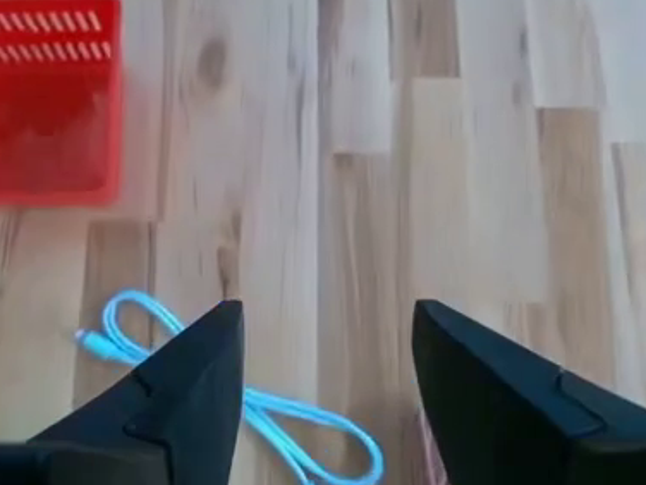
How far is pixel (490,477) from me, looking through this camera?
8 centimetres.
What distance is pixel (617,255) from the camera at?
33 centimetres.
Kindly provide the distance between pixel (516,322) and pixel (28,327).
27 centimetres.
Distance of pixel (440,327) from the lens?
9 centimetres.
